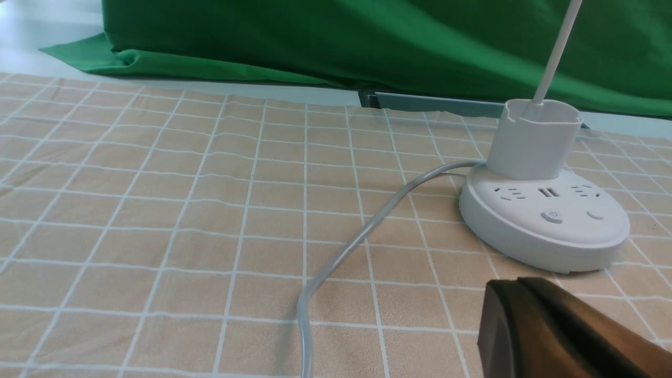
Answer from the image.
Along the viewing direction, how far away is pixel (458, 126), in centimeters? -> About 57.9 cm.
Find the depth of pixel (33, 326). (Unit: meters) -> About 0.270 m.
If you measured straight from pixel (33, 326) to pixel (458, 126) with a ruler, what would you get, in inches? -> About 18.6 in.
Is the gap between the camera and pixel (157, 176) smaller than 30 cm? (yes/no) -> No.
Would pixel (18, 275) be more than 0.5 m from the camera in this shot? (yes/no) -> No.
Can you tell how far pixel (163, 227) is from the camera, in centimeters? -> About 35.7 cm.
